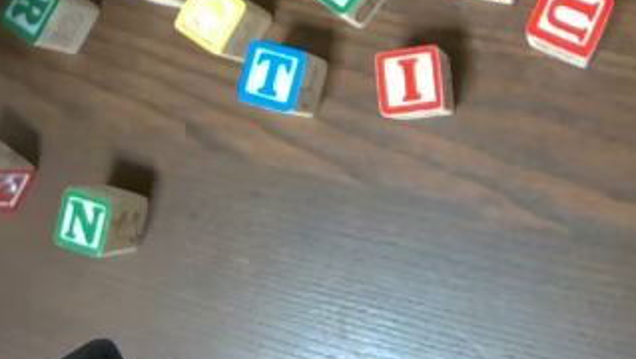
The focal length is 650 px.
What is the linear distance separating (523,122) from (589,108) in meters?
0.03

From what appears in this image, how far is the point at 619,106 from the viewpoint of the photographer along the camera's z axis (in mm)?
283

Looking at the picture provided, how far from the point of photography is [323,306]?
0.34 meters

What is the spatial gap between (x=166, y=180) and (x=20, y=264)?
0.346ft

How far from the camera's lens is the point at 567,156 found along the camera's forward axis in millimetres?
292

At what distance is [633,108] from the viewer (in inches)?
11.05

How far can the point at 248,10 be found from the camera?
0.32 metres

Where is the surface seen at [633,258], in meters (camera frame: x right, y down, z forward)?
(0.146, 0.037, 0.282)

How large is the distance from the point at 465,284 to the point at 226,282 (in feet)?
0.42

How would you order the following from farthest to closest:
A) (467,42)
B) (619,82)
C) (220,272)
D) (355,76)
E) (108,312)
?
(108,312)
(220,272)
(355,76)
(467,42)
(619,82)

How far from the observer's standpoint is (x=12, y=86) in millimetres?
410

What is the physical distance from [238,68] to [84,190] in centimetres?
10.0

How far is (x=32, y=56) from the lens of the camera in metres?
0.41

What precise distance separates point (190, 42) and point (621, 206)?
24.1cm

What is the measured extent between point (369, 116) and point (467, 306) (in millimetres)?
106

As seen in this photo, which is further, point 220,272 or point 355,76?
point 220,272

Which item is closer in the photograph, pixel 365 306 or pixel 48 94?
pixel 365 306

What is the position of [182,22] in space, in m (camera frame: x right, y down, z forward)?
(-0.065, -0.078, 0.332)

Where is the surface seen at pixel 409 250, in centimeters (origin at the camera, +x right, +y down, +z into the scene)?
(4.6, 3.5, 32.2)

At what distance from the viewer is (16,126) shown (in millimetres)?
409

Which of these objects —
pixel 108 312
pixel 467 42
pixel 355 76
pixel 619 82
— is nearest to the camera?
pixel 619 82

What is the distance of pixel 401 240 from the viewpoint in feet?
1.06

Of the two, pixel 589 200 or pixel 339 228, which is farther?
pixel 339 228
